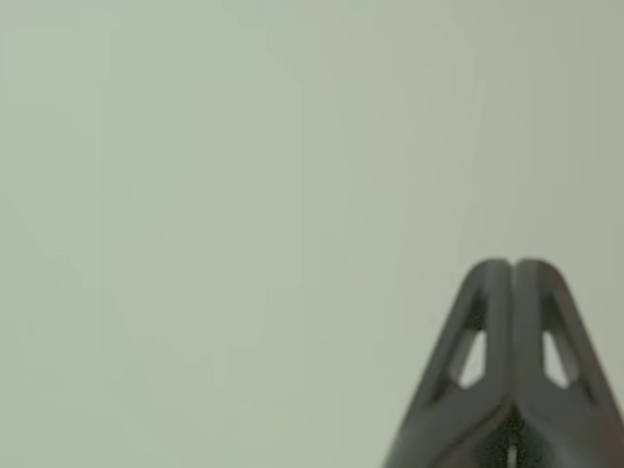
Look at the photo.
Query: Is the point at <4, 210> more remote from the camera than the point at <207, 455>? Yes or no?
Result: no
Query: Which sits in front relative to the camera, the point at <28, 433> or the point at <267, 57>? Tell me briefly.
Result: Pretty sure it's the point at <267, 57>.
Query: How much farther from the camera is the point at <56, 330> than the point at <203, 244>? A rough figure will do. Tell me briefly.
Result: By about 14 cm.
Query: What distance separates the point at <156, 241> from the camera? A rough figure will do. Tell me briefly.
Result: I'd estimate 91 cm.
Query: distance from the point at <267, 57> to the point at <156, 241>? A rough figure will do. Tell me briefly.
Result: Around 26 cm.
Query: need distance the point at <56, 330> to the point at <4, 210>
A rough figure will do. Tell me briefly.
Result: Somewhere around 17 cm.
